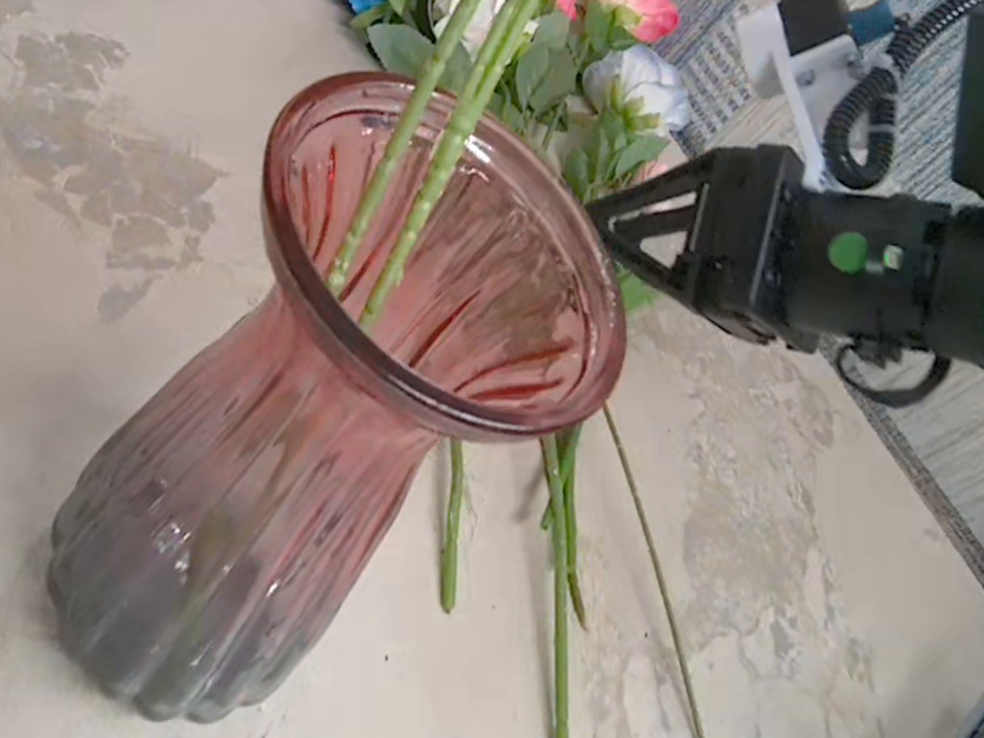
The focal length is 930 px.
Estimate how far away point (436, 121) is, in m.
0.24
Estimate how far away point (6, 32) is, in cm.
47.7
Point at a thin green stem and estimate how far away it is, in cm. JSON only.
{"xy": [629, 485], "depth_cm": 53.1}
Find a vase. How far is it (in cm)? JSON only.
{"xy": [223, 519], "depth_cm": 26.5}
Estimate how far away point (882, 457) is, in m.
0.69
